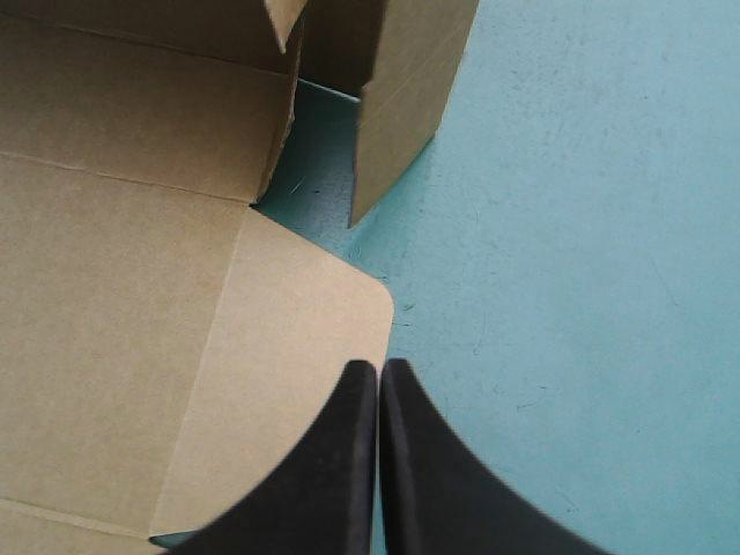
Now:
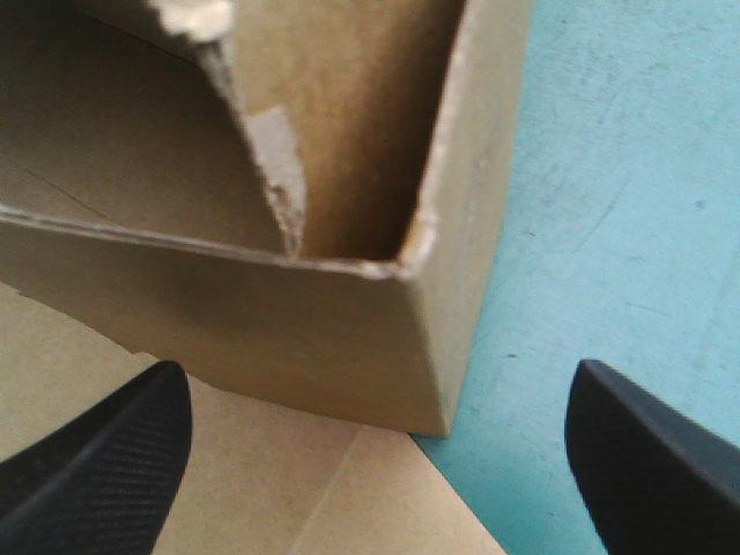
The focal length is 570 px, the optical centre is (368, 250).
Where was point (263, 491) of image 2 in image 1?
[160, 306]
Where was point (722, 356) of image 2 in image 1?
[439, 170]
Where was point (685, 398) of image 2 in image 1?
[421, 197]
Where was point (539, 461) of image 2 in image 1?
[342, 250]
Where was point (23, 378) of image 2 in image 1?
out of view
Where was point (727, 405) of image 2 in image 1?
[445, 197]
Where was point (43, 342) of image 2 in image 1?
out of view
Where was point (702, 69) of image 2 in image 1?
out of view
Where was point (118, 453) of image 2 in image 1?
on the gripper
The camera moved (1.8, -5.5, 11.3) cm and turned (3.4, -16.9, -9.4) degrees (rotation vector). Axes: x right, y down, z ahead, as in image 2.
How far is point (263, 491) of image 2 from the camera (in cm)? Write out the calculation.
In image 1: (160, 306)
Lens distortion: small
With the camera's turn undone = (160, 306) rotated by (-3.4, 16.9, 9.4) degrees = (327, 316)
Shift in y = 316 - 491 = -175 px
Pixels from centre = 316 - 250 = 66 px
Depth = (focal length * move down - pixels from centre * move ahead) / shift = (570 * (-5.5) - 66 * 11.3) / (-175) = (-3135 - 745.8) / (-175) = -3880.8 / (-175) = 22.2 cm
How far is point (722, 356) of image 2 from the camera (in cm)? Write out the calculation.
In image 1: (439, 170)
Lens distortion: small
With the camera's turn undone = (439, 170) rotated by (-3.4, 16.9, 9.4) degrees = (631, 227)
Shift in y = 227 - 356 = -129 px
Pixels from centre = 227 - 250 = -23 px
Depth = (focal length * move down - pixels from centre * move ahead) / shift = (570 * (-5.5) - (-23) * 11.3) / (-129) = (-3135 - (-259.9)) / (-129) = -2875.1 / (-129) = 22.3 cm
